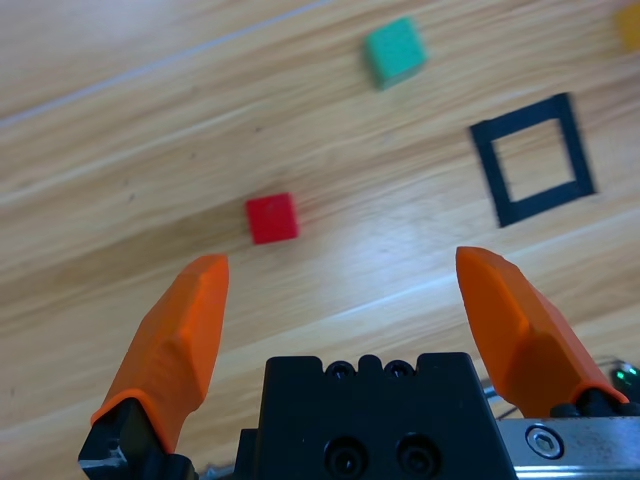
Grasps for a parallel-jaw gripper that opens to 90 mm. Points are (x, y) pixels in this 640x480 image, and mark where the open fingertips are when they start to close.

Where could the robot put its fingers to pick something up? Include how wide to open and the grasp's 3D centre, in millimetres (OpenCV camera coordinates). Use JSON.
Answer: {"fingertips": [[243, 224], [308, 211]], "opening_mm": 63, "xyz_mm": [-40, -23, 368]}

